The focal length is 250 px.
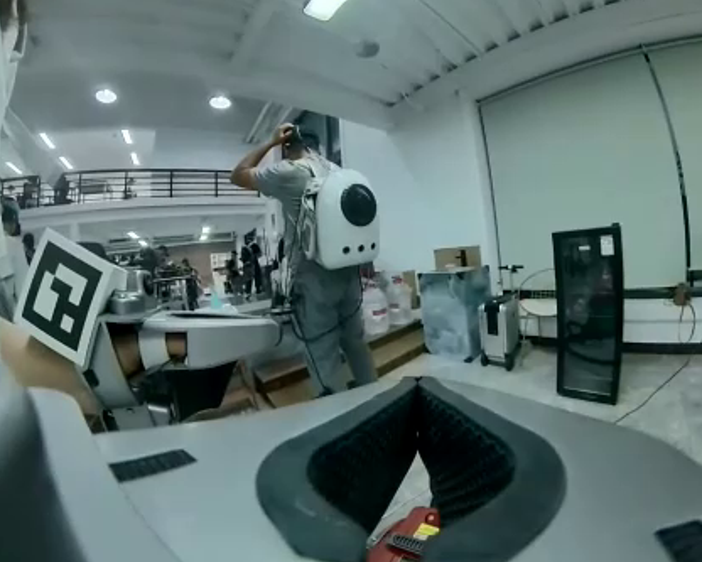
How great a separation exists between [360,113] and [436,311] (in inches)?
95.71

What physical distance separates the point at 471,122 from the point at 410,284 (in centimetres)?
204.0

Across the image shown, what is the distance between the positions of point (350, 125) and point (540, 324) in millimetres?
3929

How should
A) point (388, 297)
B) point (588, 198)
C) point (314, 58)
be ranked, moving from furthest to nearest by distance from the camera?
point (388, 297)
point (314, 58)
point (588, 198)

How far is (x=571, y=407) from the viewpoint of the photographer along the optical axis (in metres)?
1.09

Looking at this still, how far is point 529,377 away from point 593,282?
3.056 feet

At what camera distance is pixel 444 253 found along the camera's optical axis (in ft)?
8.57

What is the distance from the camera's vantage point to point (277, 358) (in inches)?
93.05

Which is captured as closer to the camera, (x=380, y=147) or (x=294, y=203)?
(x=294, y=203)

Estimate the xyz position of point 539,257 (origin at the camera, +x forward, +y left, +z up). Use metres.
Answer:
(2.018, -1.812, 0.201)

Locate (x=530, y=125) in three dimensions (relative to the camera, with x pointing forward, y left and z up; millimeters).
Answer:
(1790, -1696, 1536)

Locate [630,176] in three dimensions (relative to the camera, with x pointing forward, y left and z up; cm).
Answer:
(117.2, -225.6, 84.1)

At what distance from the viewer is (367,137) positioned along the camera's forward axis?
3.46 meters

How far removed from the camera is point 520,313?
2046mm

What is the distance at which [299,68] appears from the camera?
6.982ft

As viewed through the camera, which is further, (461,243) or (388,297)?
(388,297)

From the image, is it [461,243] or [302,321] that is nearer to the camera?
[302,321]

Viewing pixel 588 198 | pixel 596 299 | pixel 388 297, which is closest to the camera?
pixel 596 299

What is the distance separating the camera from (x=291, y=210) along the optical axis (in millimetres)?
1206

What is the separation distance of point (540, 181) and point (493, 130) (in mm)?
790

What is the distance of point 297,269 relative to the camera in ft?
4.16

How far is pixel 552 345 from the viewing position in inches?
72.26

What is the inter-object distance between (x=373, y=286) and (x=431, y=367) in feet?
3.67
